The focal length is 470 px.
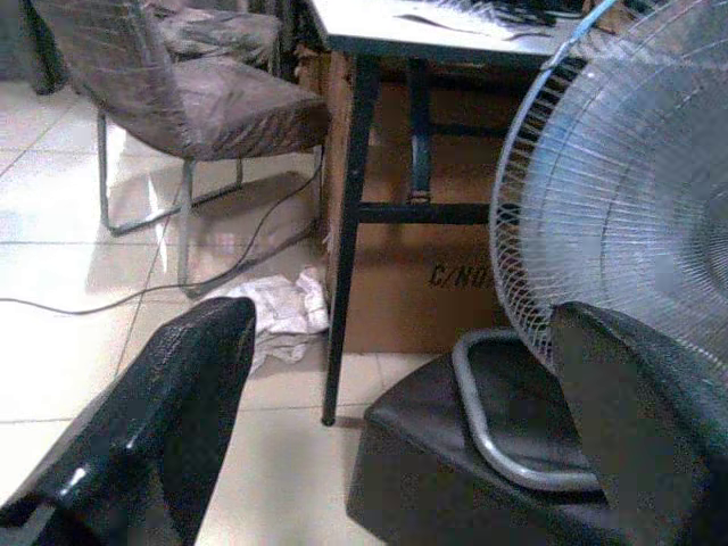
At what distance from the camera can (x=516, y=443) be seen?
54.7cm

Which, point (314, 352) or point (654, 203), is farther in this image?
point (314, 352)

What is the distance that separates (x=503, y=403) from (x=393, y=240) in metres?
0.35

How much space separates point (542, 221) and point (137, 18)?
0.69 metres

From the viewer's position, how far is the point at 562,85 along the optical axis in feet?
1.29

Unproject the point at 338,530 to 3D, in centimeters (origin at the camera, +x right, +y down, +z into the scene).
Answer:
(-4.7, 42.2, 76.2)

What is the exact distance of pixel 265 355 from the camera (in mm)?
977

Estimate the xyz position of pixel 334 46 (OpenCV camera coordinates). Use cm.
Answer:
(-3.1, -22.1, 44.7)

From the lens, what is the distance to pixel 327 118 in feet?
3.72

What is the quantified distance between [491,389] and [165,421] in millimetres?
591

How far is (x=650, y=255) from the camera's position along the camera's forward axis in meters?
0.40

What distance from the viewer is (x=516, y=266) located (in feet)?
1.48

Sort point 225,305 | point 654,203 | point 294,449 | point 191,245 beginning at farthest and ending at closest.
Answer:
point 191,245 → point 294,449 → point 654,203 → point 225,305

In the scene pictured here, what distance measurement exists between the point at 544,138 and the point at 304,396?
0.71 m

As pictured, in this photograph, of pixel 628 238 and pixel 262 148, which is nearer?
pixel 628 238

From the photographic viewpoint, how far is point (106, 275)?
112.9 cm

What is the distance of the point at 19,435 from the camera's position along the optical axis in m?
0.82

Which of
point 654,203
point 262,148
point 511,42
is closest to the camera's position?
point 654,203

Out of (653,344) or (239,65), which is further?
(239,65)

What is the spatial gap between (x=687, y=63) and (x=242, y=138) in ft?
2.66

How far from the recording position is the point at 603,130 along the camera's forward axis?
37.8 centimetres

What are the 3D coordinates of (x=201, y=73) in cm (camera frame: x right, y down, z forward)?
(-39.6, -48.1, 110.8)
